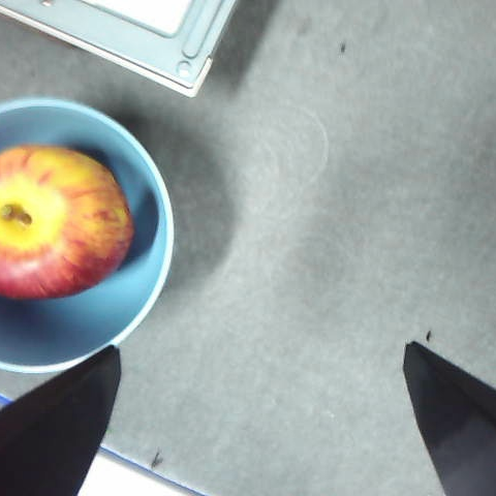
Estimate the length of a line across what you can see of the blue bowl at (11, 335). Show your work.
Physical size ≈ 12.2 cm
Edge pixels: (48, 99), (48, 371)
Size in pixels = 371 − 99 = 272 px
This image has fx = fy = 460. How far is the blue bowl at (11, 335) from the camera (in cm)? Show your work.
Distance from the camera = focal length × physical size / size in pixels = 460 × 12.2 / 272 = 20.6 cm
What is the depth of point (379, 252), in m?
0.259
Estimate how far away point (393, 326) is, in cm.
25.7
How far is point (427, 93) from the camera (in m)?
0.262
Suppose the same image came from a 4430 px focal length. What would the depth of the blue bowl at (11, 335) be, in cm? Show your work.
Distance from the camera = focal length × physical size / size in pixels = 4430 × 12.2 / 272 = 198.7 cm
